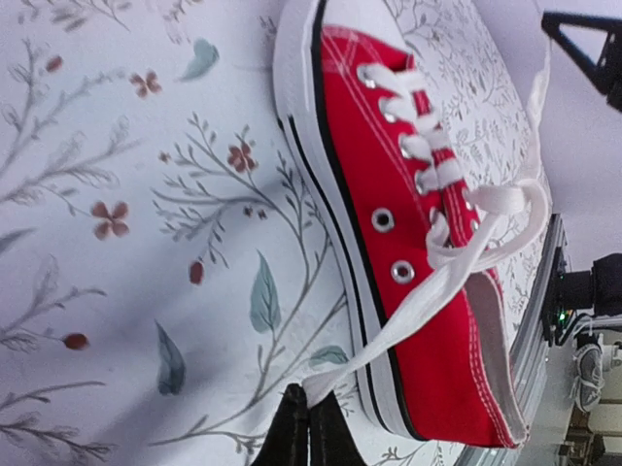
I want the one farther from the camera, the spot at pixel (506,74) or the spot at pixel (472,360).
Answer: The spot at pixel (506,74)
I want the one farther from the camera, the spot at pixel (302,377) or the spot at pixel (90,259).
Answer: The spot at pixel (302,377)
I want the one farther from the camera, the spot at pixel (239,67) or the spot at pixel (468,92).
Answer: The spot at pixel (468,92)
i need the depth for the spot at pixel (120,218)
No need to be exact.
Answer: About 10 cm
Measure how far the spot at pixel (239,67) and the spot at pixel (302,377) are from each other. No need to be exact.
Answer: About 14 cm
